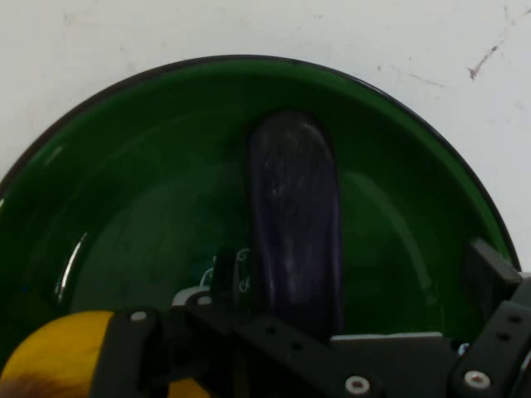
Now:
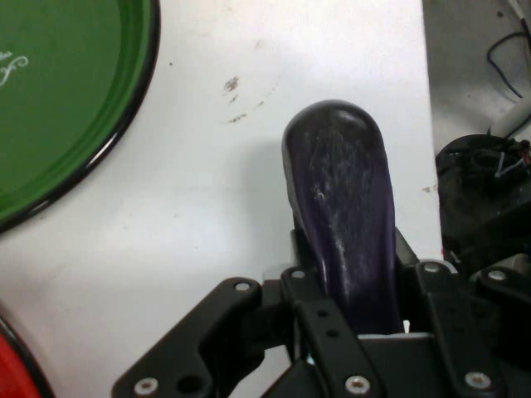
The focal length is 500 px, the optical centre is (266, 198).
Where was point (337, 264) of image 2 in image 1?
moved
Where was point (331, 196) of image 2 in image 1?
moved
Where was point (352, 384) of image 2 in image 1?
on the gripper
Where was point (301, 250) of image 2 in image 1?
moved
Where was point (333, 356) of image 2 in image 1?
on the gripper
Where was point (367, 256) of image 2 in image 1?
moved
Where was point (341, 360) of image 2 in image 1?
on the gripper
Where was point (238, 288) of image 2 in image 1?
on the gripper
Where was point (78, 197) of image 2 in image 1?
out of view
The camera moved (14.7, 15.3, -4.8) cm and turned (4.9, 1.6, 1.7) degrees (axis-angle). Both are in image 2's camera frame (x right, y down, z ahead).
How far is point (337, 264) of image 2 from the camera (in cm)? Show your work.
In image 1: it moved, so can't triangulate
Estimated depth ≈ 16.4 cm
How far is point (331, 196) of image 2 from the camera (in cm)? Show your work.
In image 1: it moved, so can't triangulate
Estimated depth ≈ 17.1 cm
